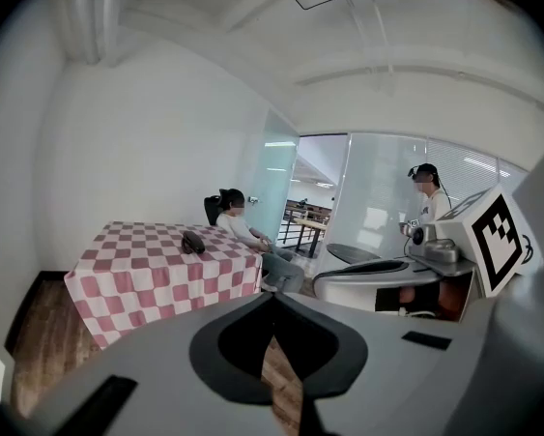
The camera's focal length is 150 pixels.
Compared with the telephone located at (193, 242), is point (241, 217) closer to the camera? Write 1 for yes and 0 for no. 0
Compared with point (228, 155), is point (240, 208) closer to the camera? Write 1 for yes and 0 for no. 1
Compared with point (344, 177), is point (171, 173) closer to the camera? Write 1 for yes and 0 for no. 1
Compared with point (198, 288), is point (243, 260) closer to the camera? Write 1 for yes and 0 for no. 0
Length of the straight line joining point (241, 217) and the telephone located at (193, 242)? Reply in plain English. 0.82 metres
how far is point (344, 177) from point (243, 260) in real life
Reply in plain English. That's roughly 1.92 metres.
